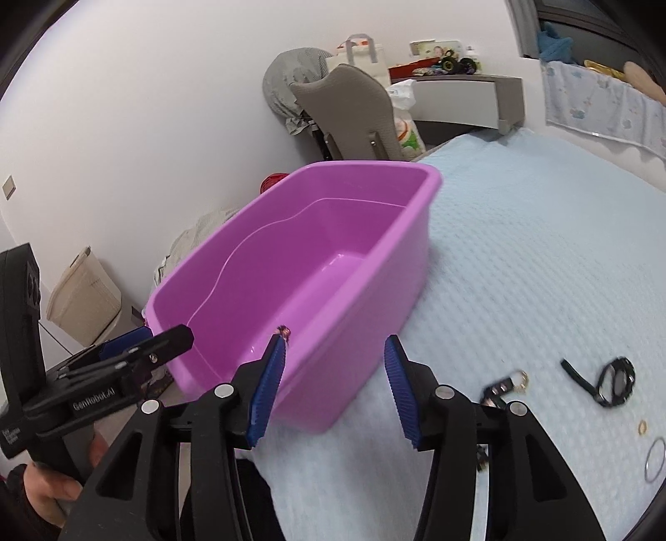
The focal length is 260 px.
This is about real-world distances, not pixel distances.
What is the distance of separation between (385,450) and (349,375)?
0.106 m

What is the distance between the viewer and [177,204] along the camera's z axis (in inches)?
39.88

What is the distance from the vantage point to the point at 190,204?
1.051 meters

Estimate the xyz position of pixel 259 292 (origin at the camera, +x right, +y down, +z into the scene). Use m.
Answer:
(-0.120, 0.013, 0.402)

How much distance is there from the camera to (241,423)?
6.6 cm

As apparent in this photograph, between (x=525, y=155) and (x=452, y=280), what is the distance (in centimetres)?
66.6

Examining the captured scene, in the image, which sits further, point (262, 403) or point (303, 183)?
point (303, 183)

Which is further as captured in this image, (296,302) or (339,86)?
(339,86)

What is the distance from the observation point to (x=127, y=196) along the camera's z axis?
2.725 ft

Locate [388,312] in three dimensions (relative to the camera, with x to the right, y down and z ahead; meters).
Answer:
(0.059, 0.031, 0.276)

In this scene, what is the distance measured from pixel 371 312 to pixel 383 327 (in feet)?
0.185

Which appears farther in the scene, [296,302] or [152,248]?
[152,248]

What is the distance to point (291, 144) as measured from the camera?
48.62 inches

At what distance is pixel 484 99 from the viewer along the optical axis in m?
0.586

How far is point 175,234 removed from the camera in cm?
106.0

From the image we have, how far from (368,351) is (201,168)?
117.9 cm

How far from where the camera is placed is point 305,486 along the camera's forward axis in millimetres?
234
